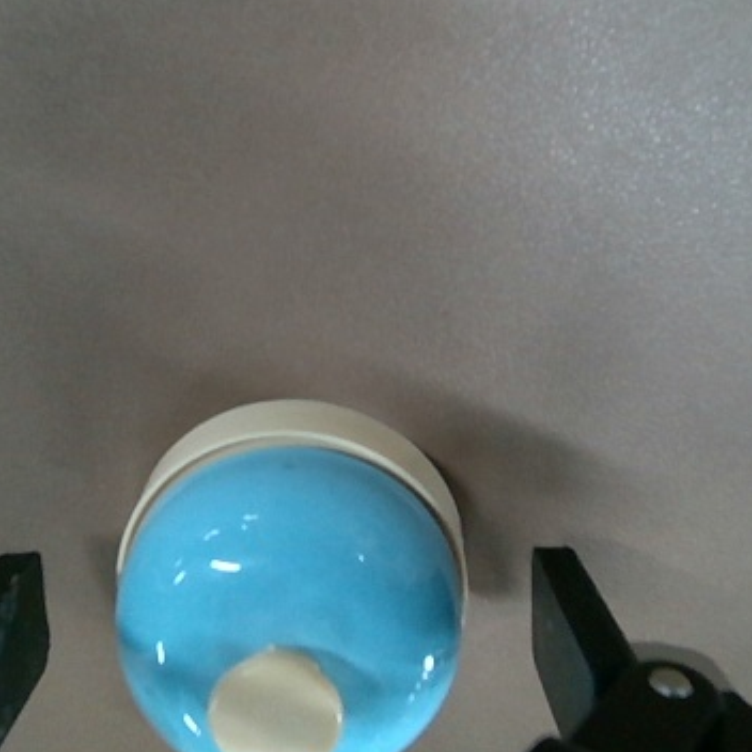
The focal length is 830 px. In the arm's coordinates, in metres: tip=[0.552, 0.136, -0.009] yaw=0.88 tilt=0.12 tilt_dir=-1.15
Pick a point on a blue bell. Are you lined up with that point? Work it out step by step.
Blue bell: pixel (289, 592)
Spot straight below the gripper: (288, 564)
Gap right in the picture ≈ 0.005 m
Gap up in the picture ≈ 0.021 m (measured parallel to the ground, though from here the point appears below the landing spot)
Picture right, in the arm's axes = (cos(yaw), sin(yaw)) = (cos(0.88), sin(0.88)) = (0.637, 0.771)
Picture up, in the arm's axes = (-sin(yaw), cos(yaw)) = (-0.771, 0.637)
Move = gap right × picture right + gap up × picture up = 0.005 × (0.637, 0.771) + 0.021 × (-0.771, 0.637) = (-0.013, 0.017) m
Target = tip + move = (0.552, 0.136) + (-0.013, 0.017) = (0.539, 0.153) m
Distance to move = √((-0.013)² + 0.017²) = 0.021 m
Lined up (within 0.02 m)? 0.021 ≥ 0.02, so no
